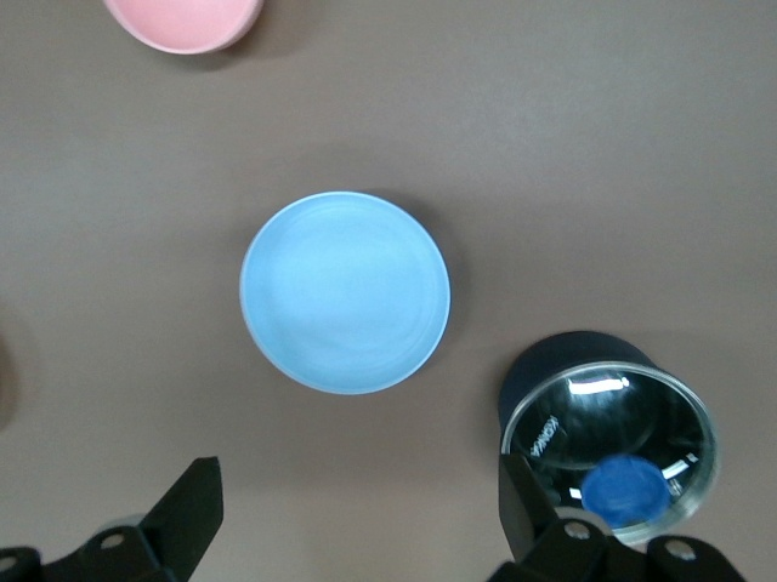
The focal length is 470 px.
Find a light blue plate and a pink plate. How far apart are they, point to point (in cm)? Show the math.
Light blue plate: pixel (346, 287), depth ≈ 46.4 cm
Pink plate: pixel (185, 27), depth ≈ 40.9 cm
Difference across the image ≈ 26.7 cm
Depth difference = 46.4 − 40.9 = 5.5 cm
Straight-line distance = √(difference across the image² + depth difference²) = √(26.7² + 5.5²) = 27.3 cm
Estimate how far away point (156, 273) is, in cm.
49.1
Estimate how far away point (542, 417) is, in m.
0.380
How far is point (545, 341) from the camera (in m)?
0.452
